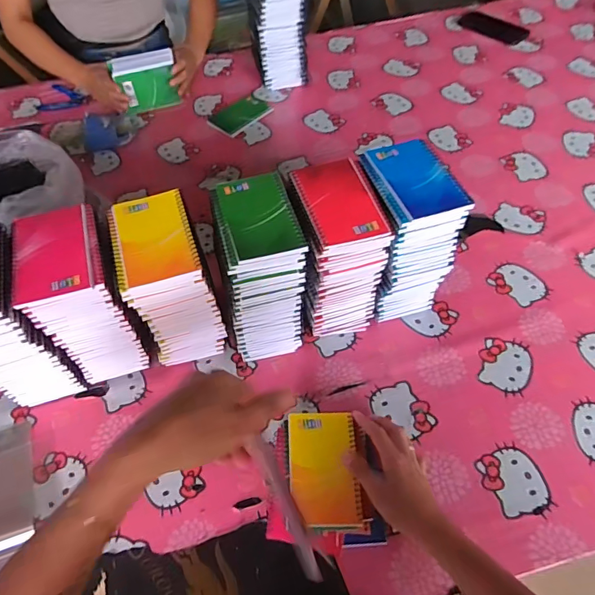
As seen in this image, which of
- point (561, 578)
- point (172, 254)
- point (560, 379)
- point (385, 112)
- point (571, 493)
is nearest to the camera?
point (172, 254)

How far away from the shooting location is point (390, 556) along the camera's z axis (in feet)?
1.704

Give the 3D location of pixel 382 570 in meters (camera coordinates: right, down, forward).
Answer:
(0.097, 0.315, 0.513)

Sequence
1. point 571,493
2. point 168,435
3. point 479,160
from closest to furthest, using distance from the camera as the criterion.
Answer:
1. point 168,435
2. point 571,493
3. point 479,160

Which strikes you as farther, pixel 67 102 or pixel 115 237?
pixel 67 102

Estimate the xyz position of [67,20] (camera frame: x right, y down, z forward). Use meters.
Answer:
(-0.578, -0.695, 1.120)

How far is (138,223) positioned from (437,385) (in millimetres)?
458

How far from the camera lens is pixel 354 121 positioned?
1005 mm

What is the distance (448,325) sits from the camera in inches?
27.85

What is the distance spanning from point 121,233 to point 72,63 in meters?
0.775

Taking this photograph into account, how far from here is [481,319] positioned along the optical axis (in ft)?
2.337

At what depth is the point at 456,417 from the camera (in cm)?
62.3

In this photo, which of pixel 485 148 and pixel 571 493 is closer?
pixel 571 493

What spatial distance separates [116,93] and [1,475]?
2.635 feet

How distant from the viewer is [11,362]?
1.643ft

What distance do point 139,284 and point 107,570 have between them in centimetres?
33.9

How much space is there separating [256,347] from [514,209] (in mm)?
548

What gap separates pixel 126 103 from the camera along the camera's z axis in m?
0.988

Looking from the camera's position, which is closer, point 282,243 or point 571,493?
point 282,243

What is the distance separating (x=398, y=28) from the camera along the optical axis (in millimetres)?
1233

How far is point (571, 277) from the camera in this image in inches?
30.25

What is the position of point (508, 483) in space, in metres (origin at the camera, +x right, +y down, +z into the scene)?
(0.264, 0.235, 0.575)

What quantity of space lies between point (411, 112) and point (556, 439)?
0.736 m
